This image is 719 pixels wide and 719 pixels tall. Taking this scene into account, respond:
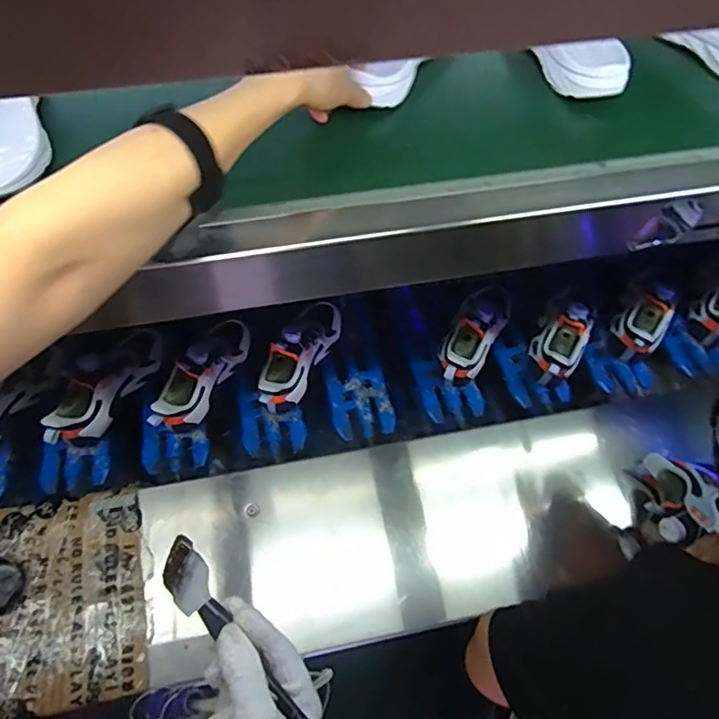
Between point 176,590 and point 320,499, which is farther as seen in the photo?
point 320,499

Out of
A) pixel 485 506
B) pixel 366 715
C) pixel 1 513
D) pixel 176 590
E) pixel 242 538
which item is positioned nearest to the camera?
pixel 176 590

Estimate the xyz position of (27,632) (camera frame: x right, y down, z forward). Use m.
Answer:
(-0.388, 0.319, 0.633)

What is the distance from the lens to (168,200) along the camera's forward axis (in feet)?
1.136

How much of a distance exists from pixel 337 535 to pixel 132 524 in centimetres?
63.6

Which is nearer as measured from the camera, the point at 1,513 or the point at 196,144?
the point at 196,144

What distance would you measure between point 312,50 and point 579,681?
649mm

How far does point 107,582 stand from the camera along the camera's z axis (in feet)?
2.185

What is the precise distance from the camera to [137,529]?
69.6cm

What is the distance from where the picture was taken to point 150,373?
82.1 cm

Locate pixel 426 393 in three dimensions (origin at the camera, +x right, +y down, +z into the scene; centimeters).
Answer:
(10.2, 5.2, 84.6)

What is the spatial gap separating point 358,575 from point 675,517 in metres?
0.745

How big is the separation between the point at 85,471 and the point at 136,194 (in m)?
0.569

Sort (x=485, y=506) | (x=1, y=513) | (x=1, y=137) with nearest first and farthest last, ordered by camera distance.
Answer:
(x=1, y=137) → (x=1, y=513) → (x=485, y=506)

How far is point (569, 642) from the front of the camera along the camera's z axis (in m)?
0.595

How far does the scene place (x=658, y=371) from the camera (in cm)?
109.3

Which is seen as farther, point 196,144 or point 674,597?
point 674,597

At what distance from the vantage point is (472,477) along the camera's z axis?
140.8 centimetres

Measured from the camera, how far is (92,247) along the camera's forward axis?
30.8cm

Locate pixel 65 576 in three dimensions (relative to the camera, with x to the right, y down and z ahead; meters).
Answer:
(-0.360, 0.266, 0.665)

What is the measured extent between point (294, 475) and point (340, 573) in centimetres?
24.3

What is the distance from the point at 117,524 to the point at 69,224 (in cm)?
51.5

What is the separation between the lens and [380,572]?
124.4cm
